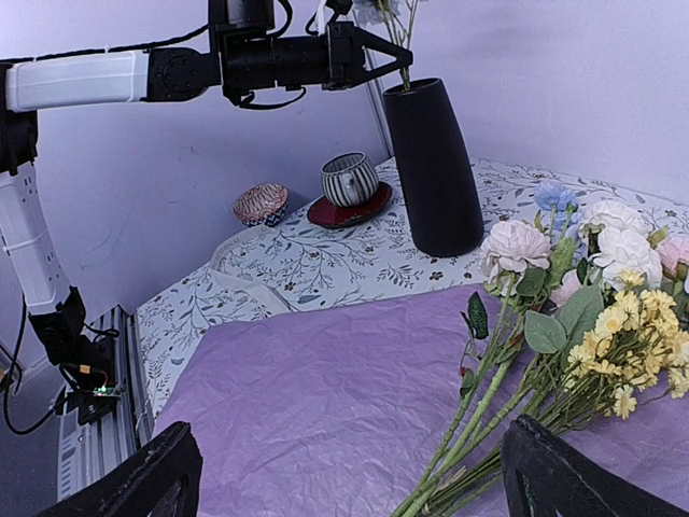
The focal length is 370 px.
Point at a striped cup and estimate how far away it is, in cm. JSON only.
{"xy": [350, 178], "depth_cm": 58.0}
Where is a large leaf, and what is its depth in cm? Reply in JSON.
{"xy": [546, 336], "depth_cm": 24.7}
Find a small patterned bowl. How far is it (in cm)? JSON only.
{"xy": [262, 205], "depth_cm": 71.3}
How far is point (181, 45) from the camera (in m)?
0.56
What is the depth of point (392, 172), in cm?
75.3
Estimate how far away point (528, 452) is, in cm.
8.0
